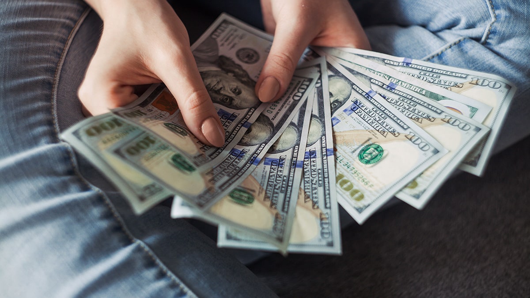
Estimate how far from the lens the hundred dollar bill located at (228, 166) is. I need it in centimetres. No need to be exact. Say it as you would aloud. twenty-six centimetres
